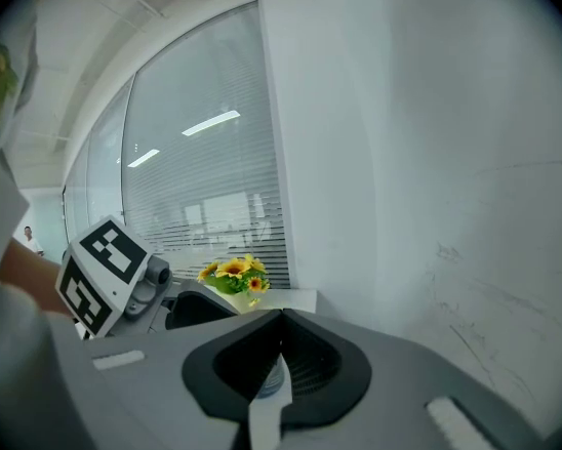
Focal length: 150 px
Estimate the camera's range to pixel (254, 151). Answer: 525 mm
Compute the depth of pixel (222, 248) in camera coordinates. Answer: 606 mm
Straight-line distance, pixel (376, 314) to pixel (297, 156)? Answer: 633 mm
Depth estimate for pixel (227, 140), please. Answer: 546 mm
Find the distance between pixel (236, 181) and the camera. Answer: 557 mm
